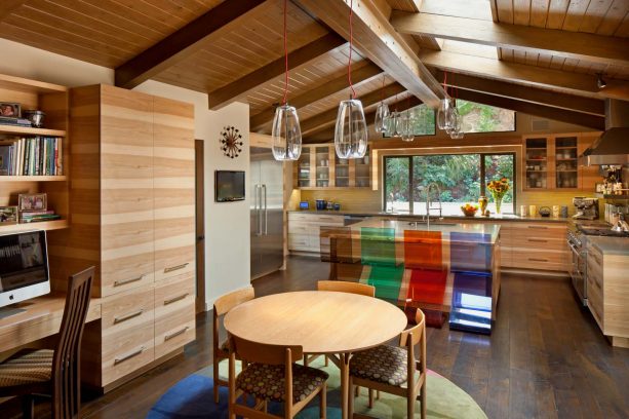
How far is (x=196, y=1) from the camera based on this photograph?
3.32m

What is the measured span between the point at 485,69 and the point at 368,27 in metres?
2.03

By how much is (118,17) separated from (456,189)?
21.6 feet

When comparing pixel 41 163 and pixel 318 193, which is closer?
pixel 41 163

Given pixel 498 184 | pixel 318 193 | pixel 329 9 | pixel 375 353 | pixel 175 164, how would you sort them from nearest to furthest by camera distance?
pixel 375 353 < pixel 329 9 < pixel 175 164 < pixel 498 184 < pixel 318 193

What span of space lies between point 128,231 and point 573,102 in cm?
583

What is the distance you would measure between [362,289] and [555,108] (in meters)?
5.65

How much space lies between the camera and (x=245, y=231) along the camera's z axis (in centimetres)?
602

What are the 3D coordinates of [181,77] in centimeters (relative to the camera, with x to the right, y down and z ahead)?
(-143, -142, 455)

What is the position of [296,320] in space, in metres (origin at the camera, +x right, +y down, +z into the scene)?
(-0.11, 0.68, 2.60)

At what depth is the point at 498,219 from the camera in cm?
708

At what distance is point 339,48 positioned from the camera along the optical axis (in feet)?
15.8

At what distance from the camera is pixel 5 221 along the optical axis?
2.90 meters

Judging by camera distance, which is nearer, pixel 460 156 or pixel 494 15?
pixel 494 15

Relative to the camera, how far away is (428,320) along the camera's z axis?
184 inches

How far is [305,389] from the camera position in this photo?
2291 mm

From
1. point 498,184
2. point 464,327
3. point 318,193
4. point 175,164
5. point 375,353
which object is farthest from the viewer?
point 318,193

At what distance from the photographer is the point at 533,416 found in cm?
279

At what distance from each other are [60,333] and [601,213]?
7.59 metres

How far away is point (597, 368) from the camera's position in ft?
11.5

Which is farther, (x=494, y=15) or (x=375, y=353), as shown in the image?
(x=494, y=15)

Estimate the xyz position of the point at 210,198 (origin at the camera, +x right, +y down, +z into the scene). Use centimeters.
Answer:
(-129, -13, 528)

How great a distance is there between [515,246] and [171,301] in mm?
5624
